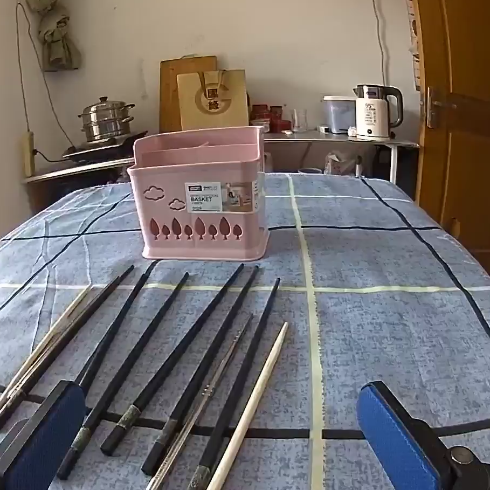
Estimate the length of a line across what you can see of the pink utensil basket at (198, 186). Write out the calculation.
Actual span ≈ 14.4 cm
Opposite edges: (134, 199), (264, 192)
Apparent span = √((264 − 134)² + (199 − 192)²) = 130 px
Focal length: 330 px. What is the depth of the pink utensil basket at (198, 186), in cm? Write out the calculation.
Depth = focal length × actual span / apparent span = 330 × 14.4 / 130 = 36.6 cm
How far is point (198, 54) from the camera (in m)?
1.42
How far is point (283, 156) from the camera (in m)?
1.61
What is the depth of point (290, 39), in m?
1.31
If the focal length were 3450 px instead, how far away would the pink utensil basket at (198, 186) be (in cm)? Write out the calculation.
Depth = focal length × actual span / apparent span = 3450 × 14.4 / 130 = 382.2 cm
